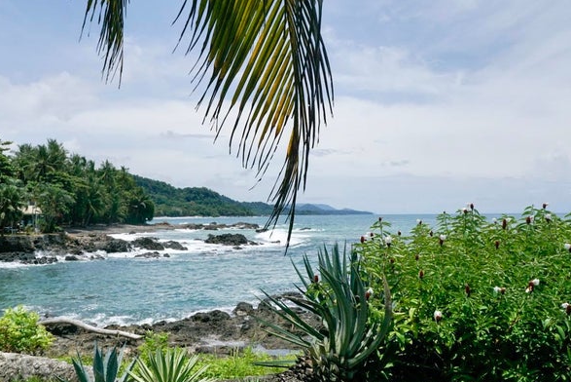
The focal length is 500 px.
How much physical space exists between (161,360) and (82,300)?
62.7 feet

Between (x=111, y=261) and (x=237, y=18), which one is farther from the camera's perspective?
(x=111, y=261)

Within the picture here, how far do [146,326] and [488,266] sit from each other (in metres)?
12.4

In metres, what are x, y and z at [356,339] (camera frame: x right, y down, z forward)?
(0.73, 1.53, 5.18)

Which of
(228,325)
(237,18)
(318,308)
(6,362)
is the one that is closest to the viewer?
(237,18)

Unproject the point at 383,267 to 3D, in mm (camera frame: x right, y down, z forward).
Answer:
(1128, 876, 5746)

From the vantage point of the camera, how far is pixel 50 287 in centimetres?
2576

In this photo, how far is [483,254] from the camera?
18.1 ft

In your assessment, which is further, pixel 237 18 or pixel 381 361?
pixel 381 361

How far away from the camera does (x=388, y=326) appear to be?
15.8ft

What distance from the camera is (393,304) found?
17.4 feet

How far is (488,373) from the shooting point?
4.90 m

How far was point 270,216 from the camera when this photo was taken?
1464 millimetres

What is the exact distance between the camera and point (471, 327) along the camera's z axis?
15.9 ft

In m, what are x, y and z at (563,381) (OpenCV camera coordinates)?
(2.51, 1.72, 4.53)

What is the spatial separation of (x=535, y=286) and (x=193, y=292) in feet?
68.1

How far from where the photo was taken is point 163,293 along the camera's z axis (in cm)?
2362

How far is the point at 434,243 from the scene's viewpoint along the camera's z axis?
5.95 m

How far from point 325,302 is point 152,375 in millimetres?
1966

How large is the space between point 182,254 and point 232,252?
4.95 metres

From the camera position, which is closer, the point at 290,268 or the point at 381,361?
the point at 381,361

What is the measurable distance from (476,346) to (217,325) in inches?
468

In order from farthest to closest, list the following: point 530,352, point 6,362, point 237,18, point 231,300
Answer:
1. point 231,300
2. point 6,362
3. point 530,352
4. point 237,18
